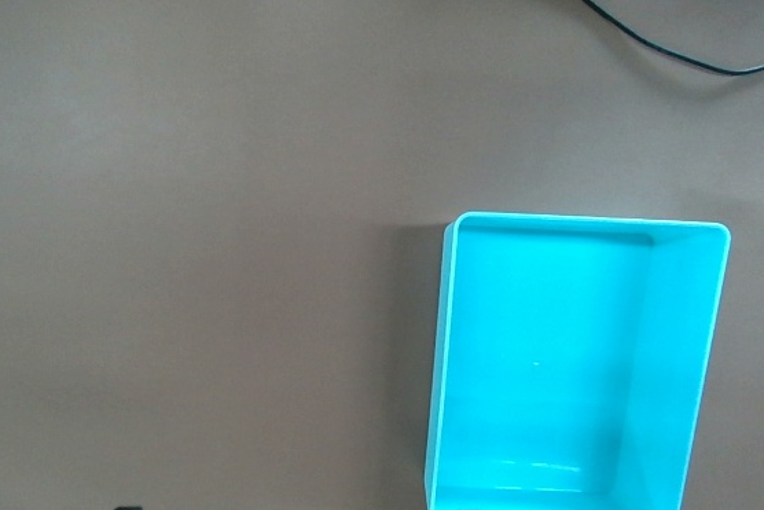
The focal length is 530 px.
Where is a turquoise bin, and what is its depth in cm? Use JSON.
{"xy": [576, 320], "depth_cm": 57.9}
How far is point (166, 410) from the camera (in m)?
0.608
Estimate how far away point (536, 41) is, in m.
0.527
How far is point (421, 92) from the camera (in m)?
0.538
